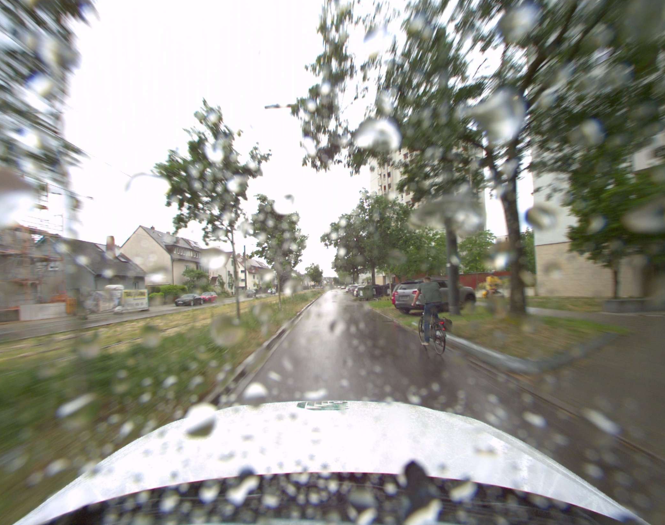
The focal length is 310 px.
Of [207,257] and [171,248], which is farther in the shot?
[207,257]

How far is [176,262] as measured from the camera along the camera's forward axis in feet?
160

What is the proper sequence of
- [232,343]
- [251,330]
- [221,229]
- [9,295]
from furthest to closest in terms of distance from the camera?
[9,295] → [251,330] → [221,229] → [232,343]

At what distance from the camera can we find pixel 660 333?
6.95 m

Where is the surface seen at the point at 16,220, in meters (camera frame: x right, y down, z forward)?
(-23.59, -3.09, 22.29)

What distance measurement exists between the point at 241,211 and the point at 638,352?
9368 millimetres

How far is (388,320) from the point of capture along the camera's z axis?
13323 millimetres

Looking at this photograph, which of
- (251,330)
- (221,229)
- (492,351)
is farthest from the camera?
(251,330)

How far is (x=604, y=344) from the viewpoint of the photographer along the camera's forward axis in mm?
6501

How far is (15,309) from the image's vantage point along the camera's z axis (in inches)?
824

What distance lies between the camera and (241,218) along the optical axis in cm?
936

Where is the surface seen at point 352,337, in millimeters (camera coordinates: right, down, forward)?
(535, 2105, 8714)

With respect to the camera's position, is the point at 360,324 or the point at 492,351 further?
the point at 360,324

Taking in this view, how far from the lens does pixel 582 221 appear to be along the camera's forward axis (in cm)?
1216

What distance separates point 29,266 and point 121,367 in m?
30.2

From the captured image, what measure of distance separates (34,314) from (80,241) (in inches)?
781

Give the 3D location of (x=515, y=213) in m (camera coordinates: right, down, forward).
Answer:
(4.30, -1.13, 7.67)

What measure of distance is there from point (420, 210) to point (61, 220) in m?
31.9

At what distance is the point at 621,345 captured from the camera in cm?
626

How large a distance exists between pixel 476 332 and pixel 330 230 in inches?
975

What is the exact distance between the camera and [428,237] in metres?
37.1

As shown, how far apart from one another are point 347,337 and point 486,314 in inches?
214
